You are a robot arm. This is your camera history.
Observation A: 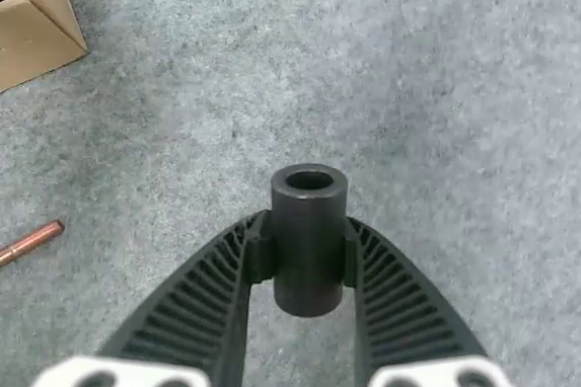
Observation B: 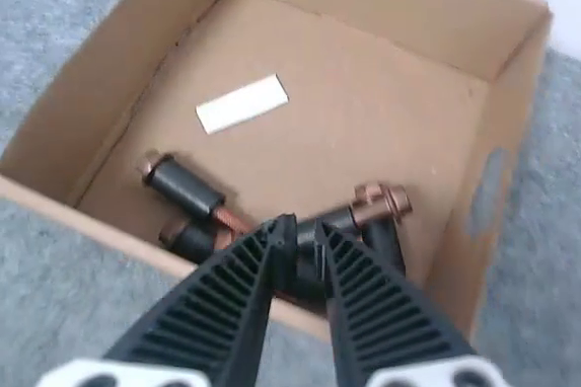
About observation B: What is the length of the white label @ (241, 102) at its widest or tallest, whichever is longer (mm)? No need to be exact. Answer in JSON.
{"value_mm": 52}
